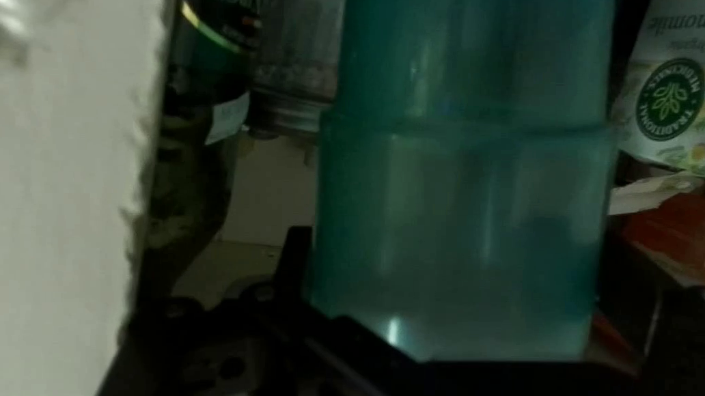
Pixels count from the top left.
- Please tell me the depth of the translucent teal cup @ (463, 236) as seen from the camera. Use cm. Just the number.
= 12.6
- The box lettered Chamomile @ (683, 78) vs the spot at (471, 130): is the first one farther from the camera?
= yes
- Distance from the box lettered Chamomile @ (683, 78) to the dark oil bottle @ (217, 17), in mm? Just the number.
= 215
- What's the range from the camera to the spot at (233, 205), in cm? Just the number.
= 42.9
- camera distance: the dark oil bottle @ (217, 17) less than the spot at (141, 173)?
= no
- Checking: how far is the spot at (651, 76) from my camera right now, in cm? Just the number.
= 25.6
